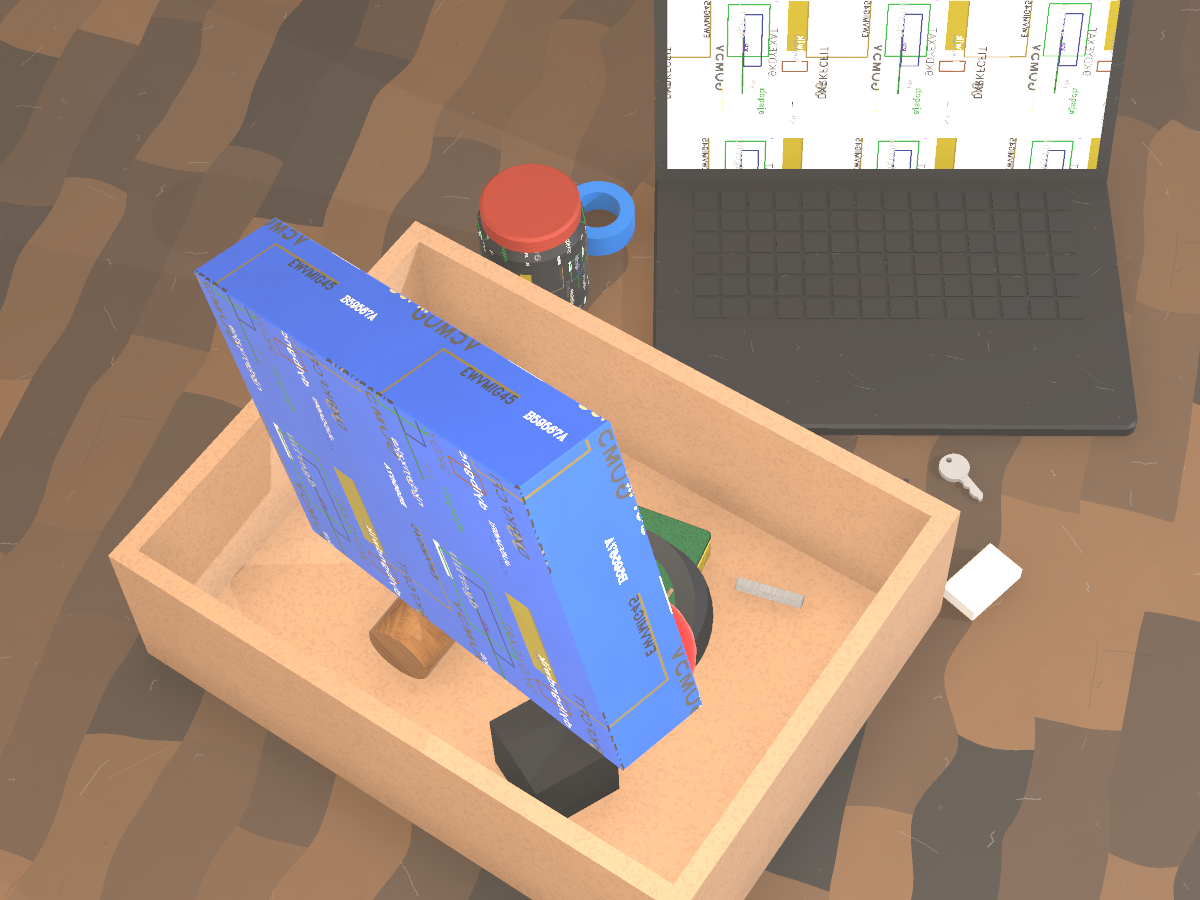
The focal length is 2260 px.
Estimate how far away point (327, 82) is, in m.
1.685
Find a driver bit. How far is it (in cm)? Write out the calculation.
Location: (769, 592)
Opposite edges: (735, 583), (802, 602)
Size in pixels = √((802 − 735)² + (602 − 583)²) = 70 px
True size ≈ 4.4 cm
Distance from the camera = focal length × true size ÷ size in pixels = 2260 × 4.4 ÷ 70 = 142.1 cm
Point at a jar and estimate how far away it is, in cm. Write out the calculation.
Location: (536, 229)
Opposite edges: (479, 240), (586, 234)
Size in pixels = √((586 − 479)² + (240 − 234)²) = 107 px
True size ≈ 7.1 cm
Distance from the camera = focal length × true size ÷ size in pixels = 2260 × 7.1 ÷ 107 = 150.0 cm
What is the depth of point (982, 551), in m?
1.433
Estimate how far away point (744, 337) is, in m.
1.531
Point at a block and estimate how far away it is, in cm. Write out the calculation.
Location: (550, 760)
Opposite edges: (493, 720), (597, 800)
Size in pixels = √((597 − 493)² + (800 − 720)²) = 131 px
True size ≈ 8.1 cm
Distance from the camera = focal length × true size ÷ size in pixels = 2260 × 8.1 ÷ 131 = 139.7 cm
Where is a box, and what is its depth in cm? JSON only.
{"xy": [459, 486], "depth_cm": 110.7}
